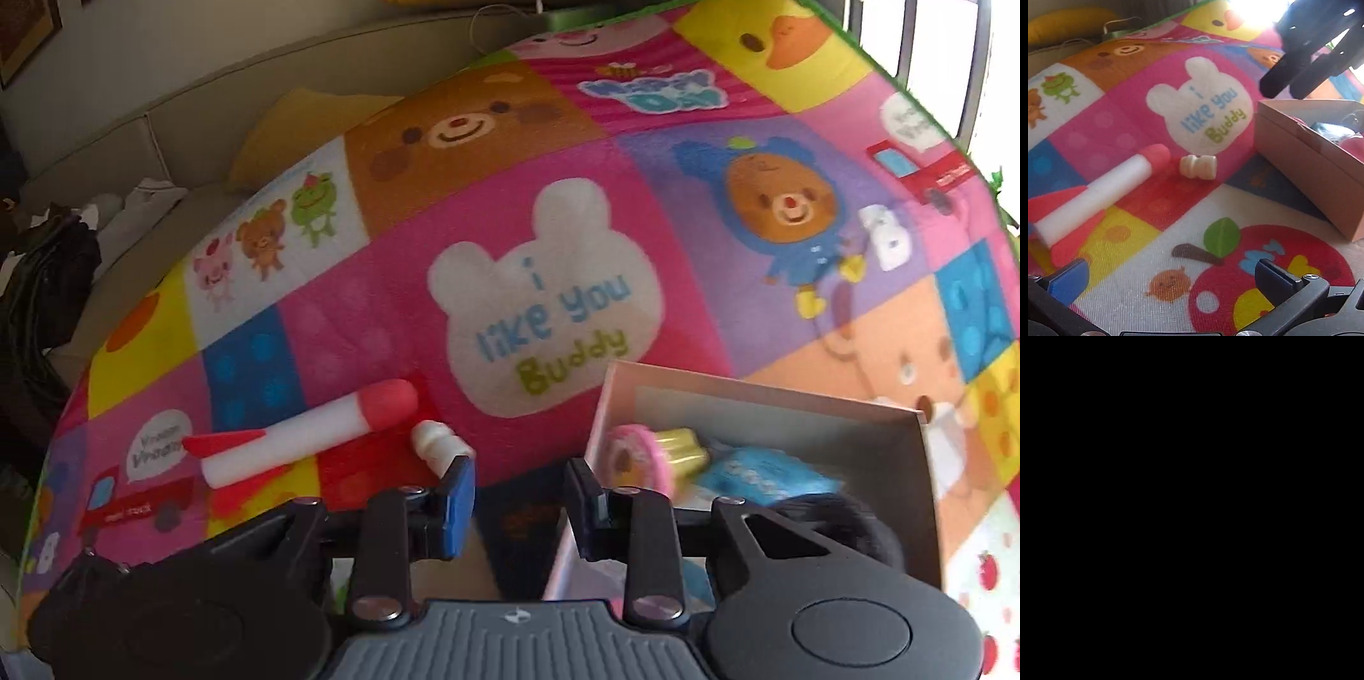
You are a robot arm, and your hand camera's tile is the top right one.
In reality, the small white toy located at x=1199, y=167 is 0.024 m wide.
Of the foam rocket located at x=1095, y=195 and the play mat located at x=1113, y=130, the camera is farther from the play mat.
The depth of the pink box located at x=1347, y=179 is 0.177 m.
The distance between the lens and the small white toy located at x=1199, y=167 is 0.270 m.
